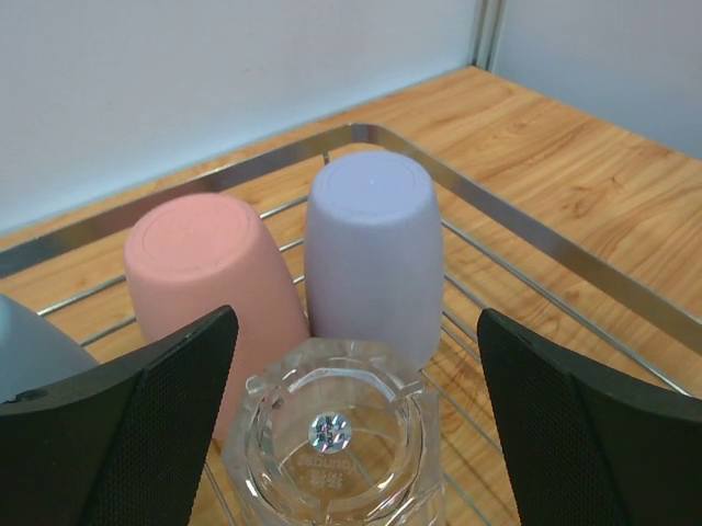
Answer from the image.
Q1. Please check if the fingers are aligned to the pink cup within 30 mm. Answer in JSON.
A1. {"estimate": false}

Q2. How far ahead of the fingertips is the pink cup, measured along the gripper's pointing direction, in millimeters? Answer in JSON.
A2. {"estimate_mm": 21}

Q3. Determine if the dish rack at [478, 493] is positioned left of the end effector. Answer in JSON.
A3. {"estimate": false}

